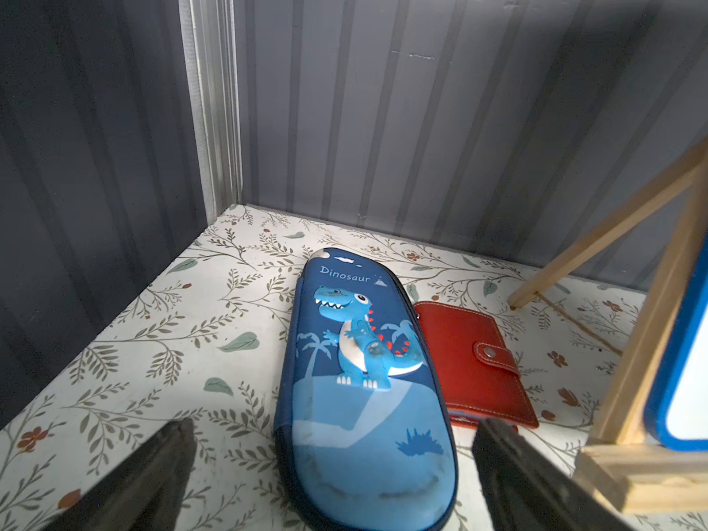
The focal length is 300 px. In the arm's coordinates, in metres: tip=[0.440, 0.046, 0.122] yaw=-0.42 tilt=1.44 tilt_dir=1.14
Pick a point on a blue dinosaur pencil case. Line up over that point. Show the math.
Blue dinosaur pencil case: at (364, 368)
Spot straight below the gripper: below the image
Error right in the image ≈ 0.030 m
Error up in the image ≈ 0.079 m
Image right, in the arm's axes = (cos(yaw), sin(yaw)) = (cos(-0.42), sin(-0.42)) = (0.913, -0.408)
Image up, in the arm's axes = (-sin(yaw), cos(yaw)) = (0.408, 0.913)
Move = error right × image right + error up × image up = 0.030 × (0.913, -0.408) + 0.079 × (0.408, 0.913) = (0.060, 0.060) m
Goal = tip + move = (0.440, 0.046) + (0.060, 0.060) = (0.500, 0.106) m
Distance to move = √(0.060² + 0.060²) = 0.085 m
Lined up already (within 0.02 m)? 0.085 ≥ 0.02, so no
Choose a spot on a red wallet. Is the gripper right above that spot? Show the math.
Red wallet: at (472, 363)
Spot straight below the gripper: below the image
Error right in the image ≈ 0.124 m
Error up in the image ≈ 0.106 m
Image right, in the arm's axes = (cos(yaw), sin(yaw)) = (cos(-0.42), sin(-0.42)) = (0.913, -0.408)
Image up, in the arm's axes = (-sin(yaw), cos(yaw)) = (0.408, 0.913)
Move = error right × image right + error up × image up = 0.124 × (0.913, -0.408) + 0.106 × (0.408, 0.913) = (0.156, 0.046) m
Goal = tip + move = (0.440, 0.046) + (0.156, 0.046) = (0.596, 0.092) m
Distance to move = √(0.156² + 0.046²) = 0.163 m
Lined up (within 0.02 m)? 0.163 ≥ 0.02, so no
